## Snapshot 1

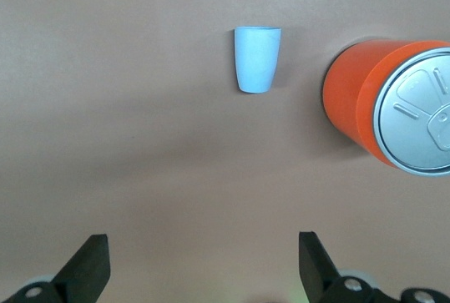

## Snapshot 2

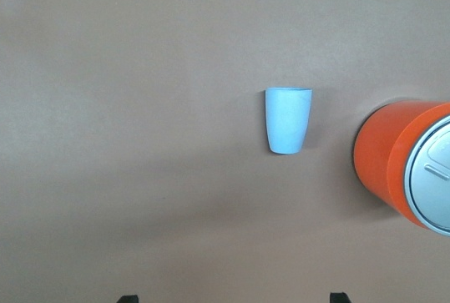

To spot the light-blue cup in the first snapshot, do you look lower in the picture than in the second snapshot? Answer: no
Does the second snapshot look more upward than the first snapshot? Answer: yes
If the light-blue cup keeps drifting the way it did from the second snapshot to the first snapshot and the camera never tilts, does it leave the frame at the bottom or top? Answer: top
